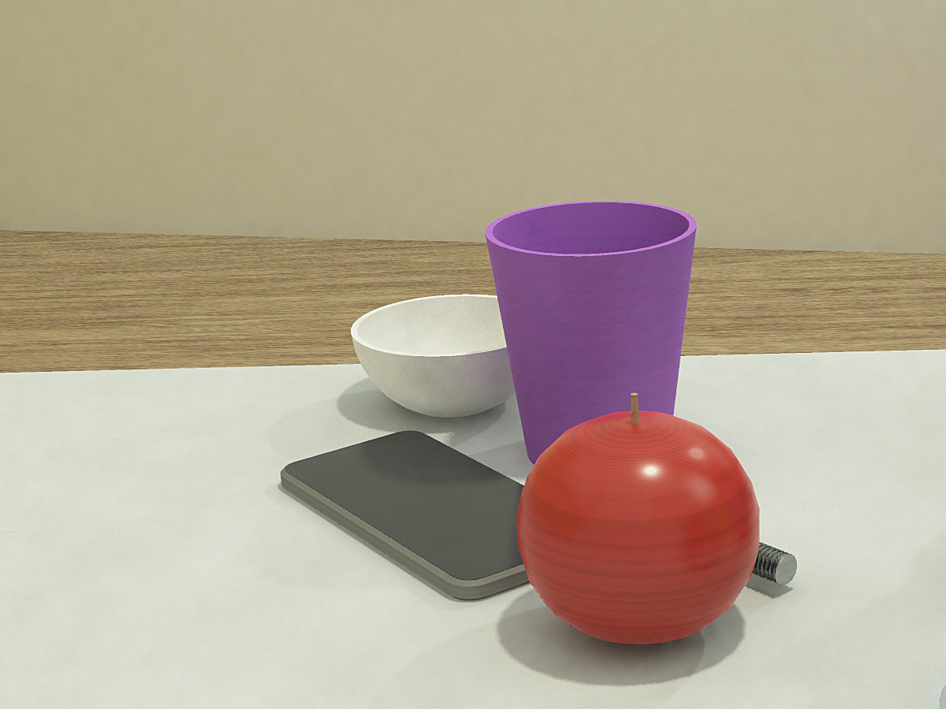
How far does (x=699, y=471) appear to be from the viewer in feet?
1.881

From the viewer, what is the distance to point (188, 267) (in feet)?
11.625

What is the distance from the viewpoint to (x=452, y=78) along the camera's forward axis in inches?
137.99

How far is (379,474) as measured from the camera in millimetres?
737

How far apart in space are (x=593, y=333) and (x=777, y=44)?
270.5cm

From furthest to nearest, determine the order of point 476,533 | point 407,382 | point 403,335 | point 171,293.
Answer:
point 171,293 → point 403,335 → point 407,382 → point 476,533

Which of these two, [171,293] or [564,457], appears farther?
[171,293]

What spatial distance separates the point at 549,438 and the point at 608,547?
17.9 cm

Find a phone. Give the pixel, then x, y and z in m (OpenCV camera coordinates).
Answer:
[421, 509], at (-0.020, 0.061, 0.701)

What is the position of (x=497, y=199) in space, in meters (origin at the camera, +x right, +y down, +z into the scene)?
(0.048, -0.312, 3.563)

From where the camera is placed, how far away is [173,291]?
3390 millimetres

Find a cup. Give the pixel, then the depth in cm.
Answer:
(591, 309), 70.6 cm

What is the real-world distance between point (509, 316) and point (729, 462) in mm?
169

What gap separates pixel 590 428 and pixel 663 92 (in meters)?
2.869

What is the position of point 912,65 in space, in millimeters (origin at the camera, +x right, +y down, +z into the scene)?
(807, -530, 3246)

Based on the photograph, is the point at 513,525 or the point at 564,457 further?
the point at 513,525

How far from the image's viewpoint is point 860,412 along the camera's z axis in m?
0.796

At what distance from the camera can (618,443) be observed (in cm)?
58.0

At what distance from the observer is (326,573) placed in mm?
670
